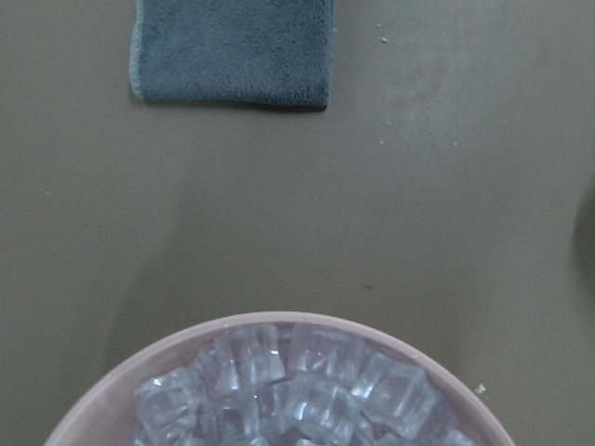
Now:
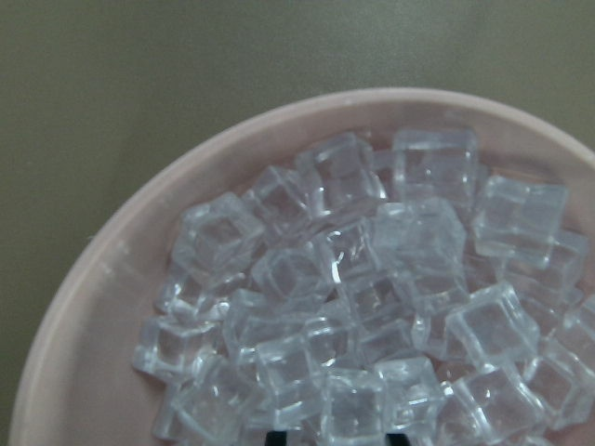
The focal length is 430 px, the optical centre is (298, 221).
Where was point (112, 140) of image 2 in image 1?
[111, 310]
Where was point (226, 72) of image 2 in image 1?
[195, 251]
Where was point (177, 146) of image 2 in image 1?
[158, 311]
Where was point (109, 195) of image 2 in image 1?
[108, 353]
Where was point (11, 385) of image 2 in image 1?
out of view
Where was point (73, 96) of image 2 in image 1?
[84, 279]
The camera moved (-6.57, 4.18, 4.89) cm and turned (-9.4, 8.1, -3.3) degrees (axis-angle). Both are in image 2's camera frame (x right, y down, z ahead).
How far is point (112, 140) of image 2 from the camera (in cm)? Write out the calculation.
Same point in image 1: (111, 310)
Lens distortion: small
With the camera's turn undone = (111, 310) rotated by (9.4, -8.1, 3.3) degrees = (35, 229)
Shift in y = 229 - 140 = 89 px
Pixels from centre = 229 - 221 = 8 px
Depth = (focal length · move down - pixels from centre · move ahead) / shift = (430 · 4.18 - 8 · 4.89) / 89 = (1797.4 - 39.12) / 89 = 1758.28 / 89 = 19.8 cm
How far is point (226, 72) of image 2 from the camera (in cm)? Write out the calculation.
Same point in image 1: (195, 251)
Lens distortion: small
With the camera's turn undone = (195, 251) rotated by (9.4, -8.1, 3.3) degrees = (128, 172)
Shift in y = 172 - 72 = 100 px
Pixels from centre = 172 - 221 = -49 px
Depth = (focal length · move down - pixels from centre · move ahead) / shift = (430 · 4.18 - (-49) · 4.89) / 100 = (1797.4 - (-239.61)) / 100 = 2037.01 / 100 = 20.4 cm
